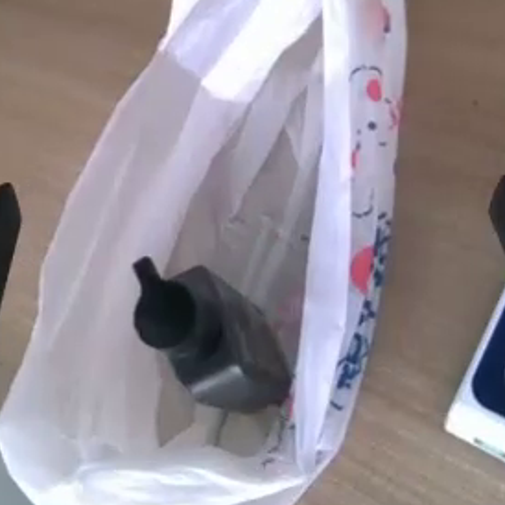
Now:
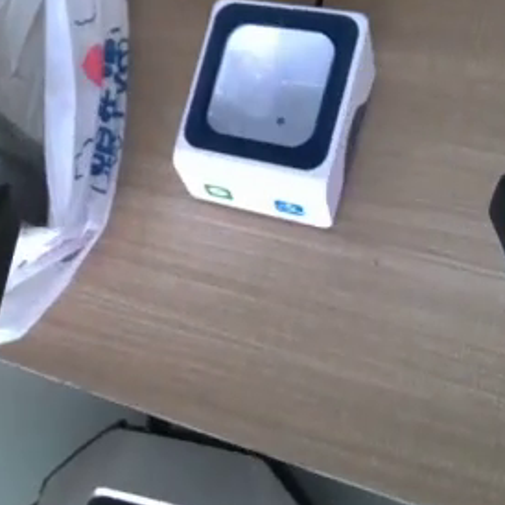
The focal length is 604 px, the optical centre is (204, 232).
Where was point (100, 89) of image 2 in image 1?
[364, 296]
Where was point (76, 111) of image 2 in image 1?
[343, 333]
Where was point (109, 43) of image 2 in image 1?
[378, 234]
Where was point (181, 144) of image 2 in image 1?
[466, 399]
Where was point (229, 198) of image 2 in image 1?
[501, 456]
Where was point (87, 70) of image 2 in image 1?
[356, 275]
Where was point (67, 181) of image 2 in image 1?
[318, 416]
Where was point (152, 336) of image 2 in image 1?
out of view
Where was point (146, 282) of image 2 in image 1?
out of view
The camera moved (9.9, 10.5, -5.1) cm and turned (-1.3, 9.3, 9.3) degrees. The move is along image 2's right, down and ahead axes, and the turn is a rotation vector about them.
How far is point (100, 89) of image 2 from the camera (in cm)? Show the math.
Match in image 1: (364, 296)
Lens distortion: small
With the camera's turn undone = (364, 296) rotated by (1.3, -9.3, -9.3) degrees = (270, 262)
Shift in y = 262 - 89 = 173 px
Pixels from centre = 262 - 232 = 30 px
Depth = (focal length × move down - pixels from centre × move ahead) / shift = (604 × 10.5 - 30 × (-5.1)) / 173 = (6342 - (-153)) / 173 = 6495 / 173 = 37.5 cm
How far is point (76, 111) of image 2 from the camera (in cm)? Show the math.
Match in image 1: (343, 333)
Lens distortion: small
With the camera's turn undone = (343, 333) rotated by (1.3, -9.3, -9.3) degrees = (256, 301)
Shift in y = 301 - 111 = 190 px
Pixels from centre = 301 - 232 = 69 px
Depth = (focal length × move down - pixels from centre × move ahead) / shift = (604 × 10.5 - 69 × (-5.1)) / 190 = (6342 - (-351.9)) / 190 = 6693.9 / 190 = 35.2 cm
